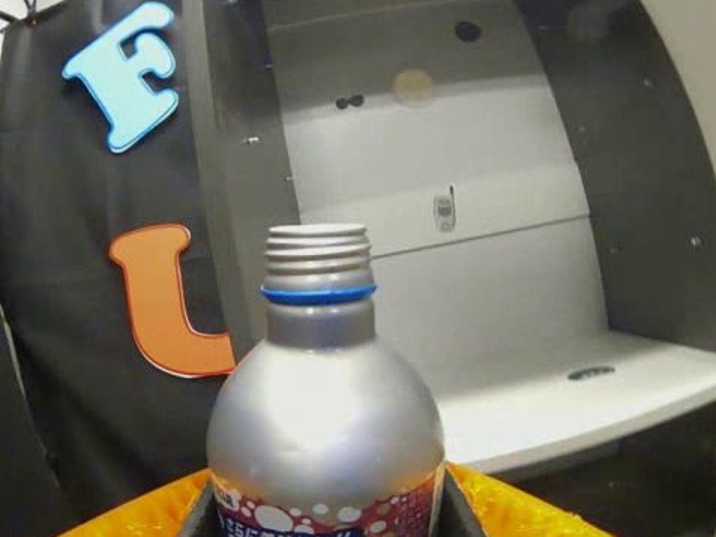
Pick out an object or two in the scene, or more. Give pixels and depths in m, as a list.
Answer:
- bottle (326, 479): 0.090 m
- shelf (575, 405): 0.322 m

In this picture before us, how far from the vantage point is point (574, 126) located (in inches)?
20.09

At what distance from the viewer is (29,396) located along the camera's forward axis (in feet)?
2.33

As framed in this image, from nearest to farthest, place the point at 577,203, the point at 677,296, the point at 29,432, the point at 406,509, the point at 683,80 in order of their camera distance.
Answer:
1. the point at 406,509
2. the point at 683,80
3. the point at 677,296
4. the point at 577,203
5. the point at 29,432

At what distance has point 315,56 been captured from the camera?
56.1cm

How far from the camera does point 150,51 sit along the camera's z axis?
800 millimetres

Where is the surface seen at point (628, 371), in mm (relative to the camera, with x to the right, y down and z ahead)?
(236, 102, 363)

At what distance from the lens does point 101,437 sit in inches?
27.96

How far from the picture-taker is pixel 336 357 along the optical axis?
0.10 meters

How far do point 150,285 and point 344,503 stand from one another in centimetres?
73.2

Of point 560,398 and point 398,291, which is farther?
point 398,291

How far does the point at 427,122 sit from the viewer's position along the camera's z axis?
21.46 inches

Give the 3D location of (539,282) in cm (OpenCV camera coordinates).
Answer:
(20.9, 1.9, 52.4)

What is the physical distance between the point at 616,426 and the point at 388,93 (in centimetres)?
47.8

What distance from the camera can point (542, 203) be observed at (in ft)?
1.73

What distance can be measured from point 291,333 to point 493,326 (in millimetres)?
457

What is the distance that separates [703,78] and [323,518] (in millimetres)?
370

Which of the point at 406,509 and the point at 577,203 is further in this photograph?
the point at 577,203
